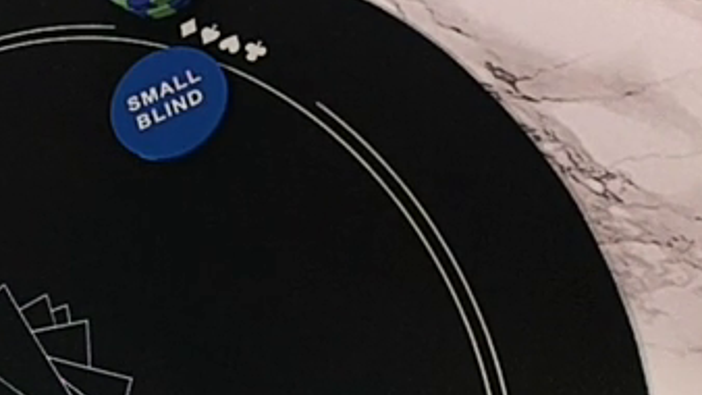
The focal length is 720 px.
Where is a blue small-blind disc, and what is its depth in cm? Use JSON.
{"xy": [167, 107], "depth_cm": 27.5}
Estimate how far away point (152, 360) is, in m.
0.247
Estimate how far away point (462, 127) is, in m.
0.249
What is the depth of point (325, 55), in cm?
27.1
